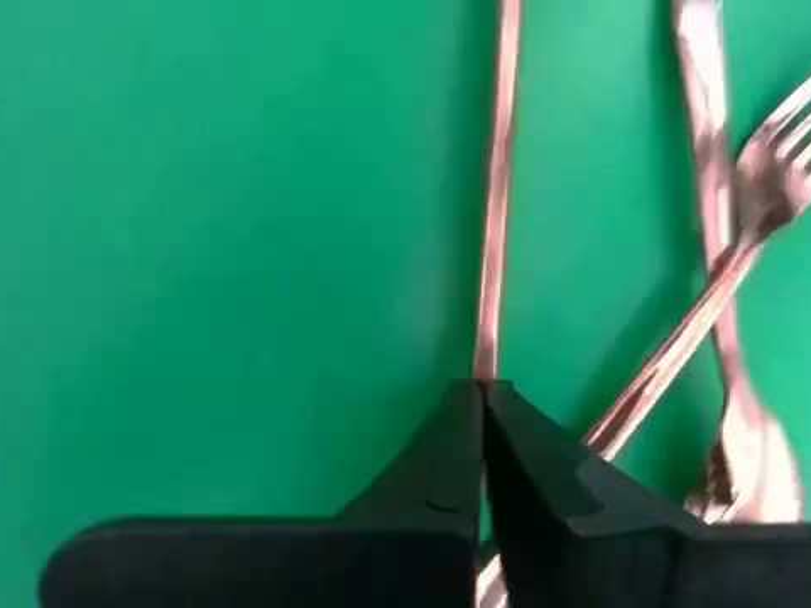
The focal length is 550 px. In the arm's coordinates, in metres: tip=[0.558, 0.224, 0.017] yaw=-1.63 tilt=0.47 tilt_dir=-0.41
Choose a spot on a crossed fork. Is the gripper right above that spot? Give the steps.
Crossed fork: pixel (808, 152)
Spot straight below the gripper: (477, 398)
Gap right in the picture ≈ 0.079 m
Gap up in the picture ≈ 0.057 m
Picture right, in the arm's axes = (cos(yaw), sin(yaw)) = (cos(-1.63), sin(-1.63)) = (-0.059, -0.998)
Picture up, in the arm's axes = (-sin(yaw), cos(yaw)) = (0.998, -0.059)
Move = gap right * picture right + gap up * picture up = 0.079 * (-0.059, -0.998) + 0.057 * (0.998, -0.059) = (0.052, -0.082) m
New position = tip + move = (0.558, 0.224) + (0.052, -0.082) = (0.610, 0.142) m
Distance to move = sqrt(0.052^2 + (-0.082)^2) = 0.097 m
Lined up (within 0.02 m)? 0.097 >= 0.02, so no
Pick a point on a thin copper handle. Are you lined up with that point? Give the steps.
Thin copper handle: pixel (497, 201)
Spot straight below the gripper: (477, 398)
Gap right in the picture ≈ 0.004 m
Gap up in the picture ≈ 0.041 m
Picture right, in the arm's axes = (cos(yaw), sin(yaw)) = (cos(-1.63), sin(-1.63)) = (-0.059, -0.998)
Picture up, in the arm's axes = (-sin(yaw), cos(yaw)) = (0.998, -0.059)
Move = gap right * picture right + gap up * picture up = 0.004 * (-0.059, -0.998) + 0.041 * (0.998, -0.059) = (0.041, -0.006) m
New position = tip + move = (0.558, 0.224) + (0.041, -0.006) = (0.599, 0.218) m
Distance to move = sqrt(0.041^2 + (-0.006)^2) = 0.041 m
Lined up (within 0.02 m)? 0.041 >= 0.02, so no
